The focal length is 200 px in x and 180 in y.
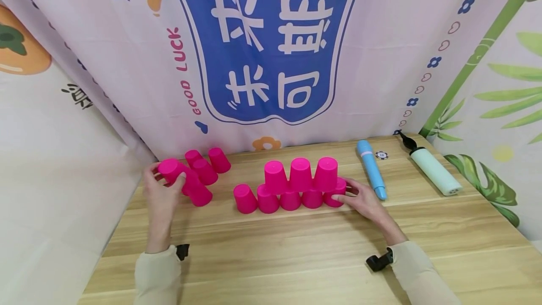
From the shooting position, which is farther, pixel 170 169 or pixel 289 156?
pixel 289 156

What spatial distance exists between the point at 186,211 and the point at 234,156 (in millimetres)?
261

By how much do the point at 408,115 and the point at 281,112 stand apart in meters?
0.44

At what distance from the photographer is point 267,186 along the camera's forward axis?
0.51 meters

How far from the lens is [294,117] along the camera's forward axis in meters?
0.66

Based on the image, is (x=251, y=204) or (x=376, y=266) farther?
(x=251, y=204)

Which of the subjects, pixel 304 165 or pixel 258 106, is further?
pixel 258 106

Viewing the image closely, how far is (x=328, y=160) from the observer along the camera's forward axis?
0.47 m

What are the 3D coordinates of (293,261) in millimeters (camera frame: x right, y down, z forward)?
(36, 271, 458)

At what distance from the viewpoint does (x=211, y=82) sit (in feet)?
1.78

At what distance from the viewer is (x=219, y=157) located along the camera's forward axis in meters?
0.66

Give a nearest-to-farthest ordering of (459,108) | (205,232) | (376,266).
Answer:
(376,266)
(205,232)
(459,108)

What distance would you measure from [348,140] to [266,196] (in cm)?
42.7

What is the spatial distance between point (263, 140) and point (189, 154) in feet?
0.81

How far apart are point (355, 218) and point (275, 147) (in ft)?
1.22

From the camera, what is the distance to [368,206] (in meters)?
0.46

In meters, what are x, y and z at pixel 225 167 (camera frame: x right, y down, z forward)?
(-0.172, 0.052, 0.677)

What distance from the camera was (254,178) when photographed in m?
0.64

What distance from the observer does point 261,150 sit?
756 millimetres

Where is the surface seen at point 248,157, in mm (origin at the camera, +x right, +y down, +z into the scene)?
(-103, 19, 732)

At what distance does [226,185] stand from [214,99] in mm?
291

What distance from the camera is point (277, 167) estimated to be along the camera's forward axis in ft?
1.52

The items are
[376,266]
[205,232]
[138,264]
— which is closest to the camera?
[138,264]
